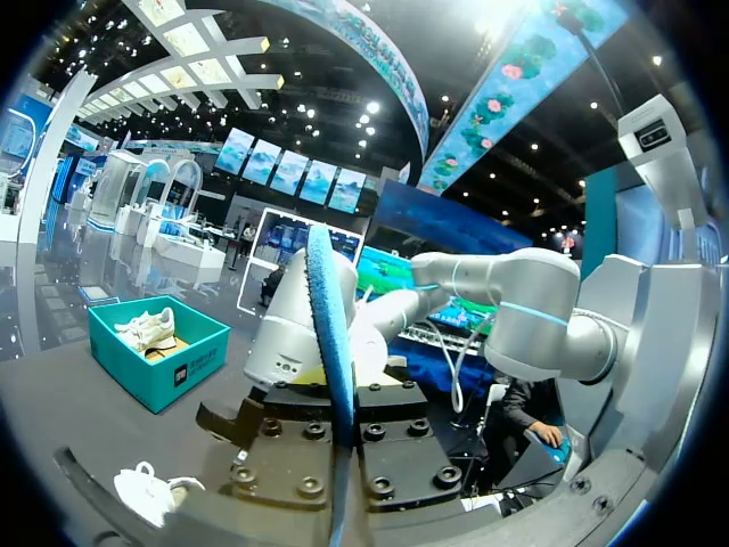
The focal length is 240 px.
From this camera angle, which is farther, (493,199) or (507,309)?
(493,199)

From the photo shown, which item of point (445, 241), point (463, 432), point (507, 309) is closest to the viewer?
point (507, 309)

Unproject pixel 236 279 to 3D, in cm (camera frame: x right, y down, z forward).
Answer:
(-285.2, 16.3, 524.7)

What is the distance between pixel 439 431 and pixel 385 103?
17.488ft

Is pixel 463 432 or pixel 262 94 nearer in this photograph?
pixel 463 432

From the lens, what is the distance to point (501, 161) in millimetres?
4110

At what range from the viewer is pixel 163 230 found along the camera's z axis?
4144 millimetres

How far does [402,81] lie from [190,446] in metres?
4.35

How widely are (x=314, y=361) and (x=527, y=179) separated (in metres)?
5.97

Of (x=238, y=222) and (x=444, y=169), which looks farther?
(x=238, y=222)

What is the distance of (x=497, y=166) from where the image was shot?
4.35m

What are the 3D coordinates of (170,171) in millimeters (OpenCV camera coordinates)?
(-4435, -2417, 4096)

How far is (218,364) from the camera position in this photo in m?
0.63

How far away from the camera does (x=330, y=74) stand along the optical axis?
3537 mm

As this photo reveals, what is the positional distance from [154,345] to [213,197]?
648.1 centimetres

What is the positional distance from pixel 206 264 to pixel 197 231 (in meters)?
0.91

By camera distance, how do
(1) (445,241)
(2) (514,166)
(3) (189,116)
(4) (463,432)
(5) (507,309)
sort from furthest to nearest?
1. (3) (189,116)
2. (2) (514,166)
3. (1) (445,241)
4. (4) (463,432)
5. (5) (507,309)

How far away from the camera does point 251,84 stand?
373.4cm

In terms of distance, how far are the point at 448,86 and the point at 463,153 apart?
139.6cm

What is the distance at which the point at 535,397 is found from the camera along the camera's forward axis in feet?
3.02

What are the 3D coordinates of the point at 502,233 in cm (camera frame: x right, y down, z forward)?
(160.2, -43.6, 226.8)

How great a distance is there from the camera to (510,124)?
2.74 meters

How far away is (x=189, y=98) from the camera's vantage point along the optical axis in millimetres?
4006
